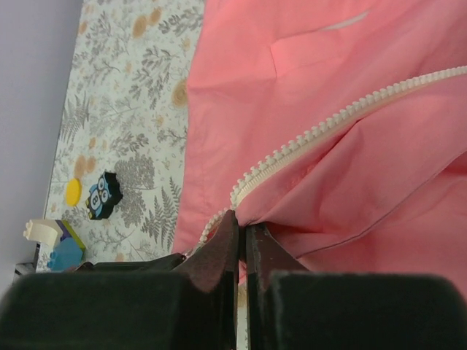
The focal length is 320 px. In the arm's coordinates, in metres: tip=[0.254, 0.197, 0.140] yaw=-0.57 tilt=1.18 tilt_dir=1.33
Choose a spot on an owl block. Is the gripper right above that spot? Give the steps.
Owl block: at (106, 195)
Spot straight below the gripper: (349, 225)
Error right in the picture ≈ -0.346 m
Error up in the picture ≈ 0.052 m
Picture right, in the arm's axes = (cos(yaw), sin(yaw)) = (cos(-0.57), sin(-0.57)) = (0.842, -0.540)
Picture up, in the arm's axes = (-sin(yaw), cos(yaw)) = (0.540, 0.842)
Move = error right * picture right + error up * picture up = -0.346 * (0.842, -0.540) + 0.052 * (0.540, 0.842) = (-0.263, 0.231) m
Goal = tip + move = (0.254, 0.197) + (-0.263, 0.231) = (-0.009, 0.428) m
Distance to move = sqrt((-0.263)^2 + 0.231^2) = 0.350 m
Lined up (within 0.02 m)? 0.350 >= 0.02, so no
